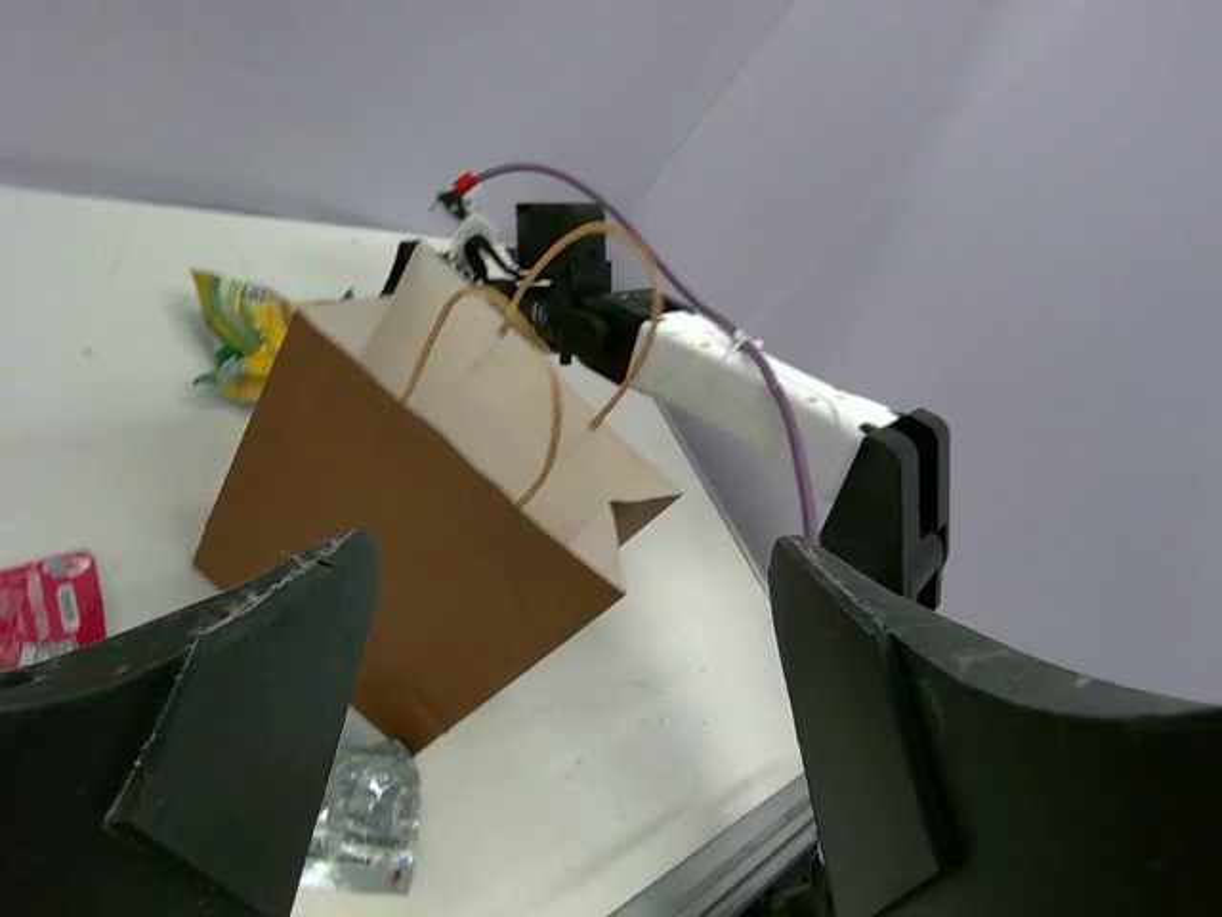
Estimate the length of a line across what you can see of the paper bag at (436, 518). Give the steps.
Actual size ≈ 20.5 cm
Endpoints: (273, 373), (569, 636)
Size in pixels = √((569 − 273)² + (636 − 373)²) = 396 px
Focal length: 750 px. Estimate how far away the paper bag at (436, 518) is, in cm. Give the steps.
Distance = focal length × actual size / size in pixels = 750 × 20.5 / 396 = 38.8 cm
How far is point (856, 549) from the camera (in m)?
0.450
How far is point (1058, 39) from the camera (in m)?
0.645
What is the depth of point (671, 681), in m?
0.712
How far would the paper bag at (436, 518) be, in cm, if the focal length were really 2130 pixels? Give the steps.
Distance = focal length × actual size / size in pixels = 2130 × 20.5 / 396 = 110.3 cm
